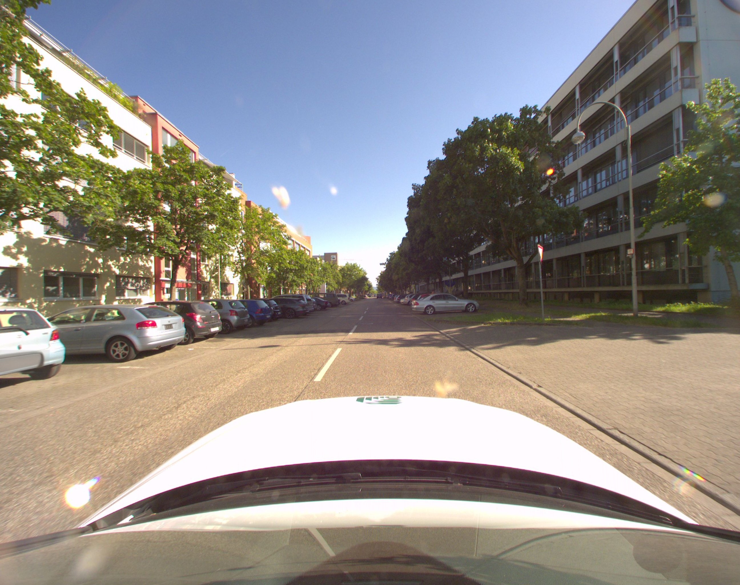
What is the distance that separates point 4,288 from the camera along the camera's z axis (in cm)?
1317

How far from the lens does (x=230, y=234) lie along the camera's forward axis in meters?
18.6

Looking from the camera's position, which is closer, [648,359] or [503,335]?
[648,359]

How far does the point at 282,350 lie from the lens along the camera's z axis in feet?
25.3

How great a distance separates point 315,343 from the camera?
8878mm

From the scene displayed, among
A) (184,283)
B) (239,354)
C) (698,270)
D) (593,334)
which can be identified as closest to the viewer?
(239,354)

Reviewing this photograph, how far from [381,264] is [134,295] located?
48364 mm

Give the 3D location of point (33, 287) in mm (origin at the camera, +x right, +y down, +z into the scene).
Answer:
(-17350, -163, 14049)

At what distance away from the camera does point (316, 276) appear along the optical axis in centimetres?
4872

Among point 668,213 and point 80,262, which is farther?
point 80,262

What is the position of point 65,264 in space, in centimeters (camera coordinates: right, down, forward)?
(-1737, -146, 1551)

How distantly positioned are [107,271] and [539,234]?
94.7 ft

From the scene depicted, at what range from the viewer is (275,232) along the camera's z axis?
26836 millimetres

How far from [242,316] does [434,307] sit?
485 inches

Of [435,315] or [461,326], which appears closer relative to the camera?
[461,326]

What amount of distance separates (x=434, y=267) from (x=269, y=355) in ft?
114

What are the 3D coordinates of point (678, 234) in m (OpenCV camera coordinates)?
(17.53, -3.23, 15.99)

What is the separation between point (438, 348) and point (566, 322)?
555cm

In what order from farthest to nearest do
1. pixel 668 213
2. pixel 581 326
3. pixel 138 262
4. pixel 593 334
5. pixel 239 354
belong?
pixel 138 262
pixel 668 213
pixel 581 326
pixel 593 334
pixel 239 354

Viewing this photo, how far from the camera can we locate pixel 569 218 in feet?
47.6

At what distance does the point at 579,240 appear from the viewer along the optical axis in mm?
25431

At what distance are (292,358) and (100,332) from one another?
4.93m

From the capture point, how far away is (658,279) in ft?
60.6
